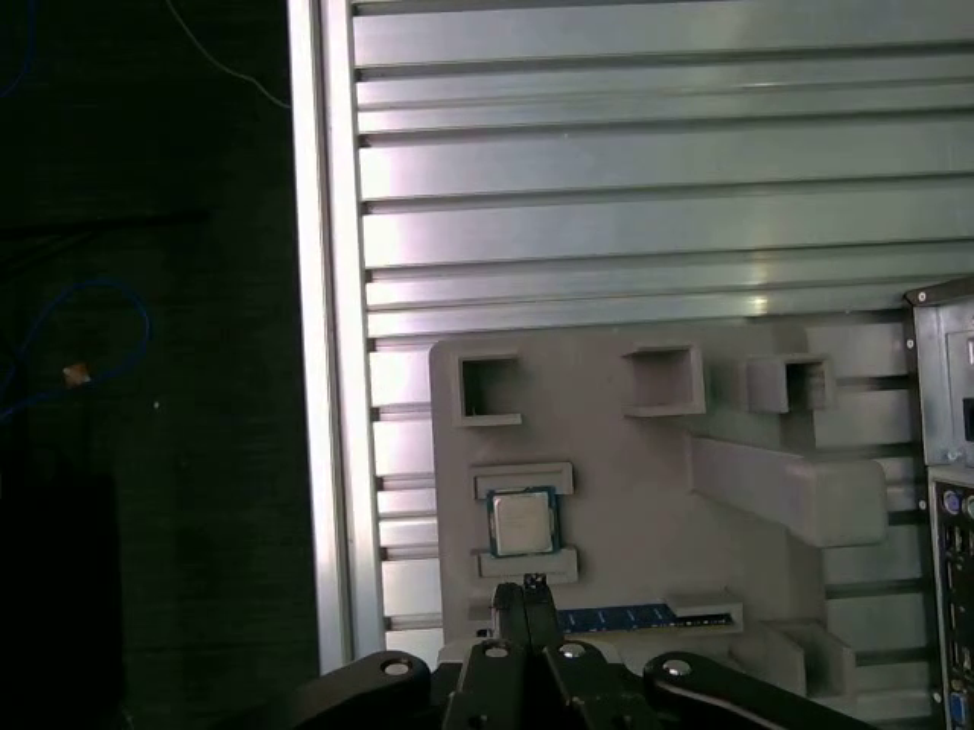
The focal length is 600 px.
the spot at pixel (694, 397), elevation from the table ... 4.3 cm
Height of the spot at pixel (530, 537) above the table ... 1.9 cm
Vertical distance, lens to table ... 34.6 cm
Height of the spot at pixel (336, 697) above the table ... 25.0 cm
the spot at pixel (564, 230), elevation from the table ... 0.0 cm
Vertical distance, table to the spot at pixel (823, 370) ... 4.2 cm
